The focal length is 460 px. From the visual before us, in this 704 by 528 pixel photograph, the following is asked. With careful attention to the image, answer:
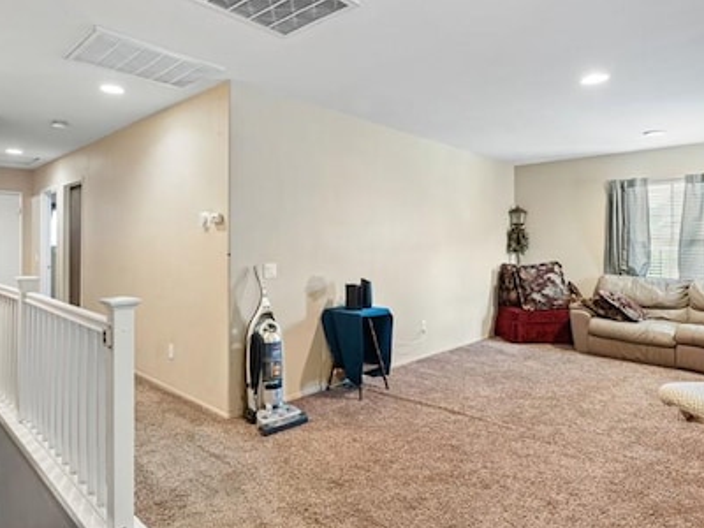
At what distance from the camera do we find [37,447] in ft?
8.52

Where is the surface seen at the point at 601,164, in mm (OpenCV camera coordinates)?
(3336, -1352, 6365)

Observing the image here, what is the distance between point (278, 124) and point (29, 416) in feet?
8.67

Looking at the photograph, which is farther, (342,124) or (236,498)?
(342,124)

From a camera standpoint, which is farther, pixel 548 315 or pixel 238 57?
pixel 548 315

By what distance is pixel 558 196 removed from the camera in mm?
6732

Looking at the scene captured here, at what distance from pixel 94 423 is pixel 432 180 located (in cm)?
425

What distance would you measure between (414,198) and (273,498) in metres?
3.50

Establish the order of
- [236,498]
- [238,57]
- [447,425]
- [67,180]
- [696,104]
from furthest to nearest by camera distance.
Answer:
1. [67,180]
2. [696,104]
3. [447,425]
4. [238,57]
5. [236,498]

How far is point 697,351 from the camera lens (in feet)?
15.9

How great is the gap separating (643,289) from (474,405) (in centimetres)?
337

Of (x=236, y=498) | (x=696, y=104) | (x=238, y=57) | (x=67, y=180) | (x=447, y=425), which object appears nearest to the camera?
(x=236, y=498)

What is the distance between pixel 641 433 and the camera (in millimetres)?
3286

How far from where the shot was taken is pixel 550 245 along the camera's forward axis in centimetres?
687

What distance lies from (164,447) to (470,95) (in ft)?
11.2

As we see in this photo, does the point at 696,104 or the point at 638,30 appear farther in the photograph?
the point at 696,104

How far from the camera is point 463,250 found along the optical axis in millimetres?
5945

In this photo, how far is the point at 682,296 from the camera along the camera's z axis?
220 inches

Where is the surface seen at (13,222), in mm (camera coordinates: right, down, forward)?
(-4979, -611, 6520)

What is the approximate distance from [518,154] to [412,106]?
9.04 ft

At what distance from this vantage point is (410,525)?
7.18 ft

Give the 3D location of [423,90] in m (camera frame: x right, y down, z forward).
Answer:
(0.55, -1.36, 3.61)

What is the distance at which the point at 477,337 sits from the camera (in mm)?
6260
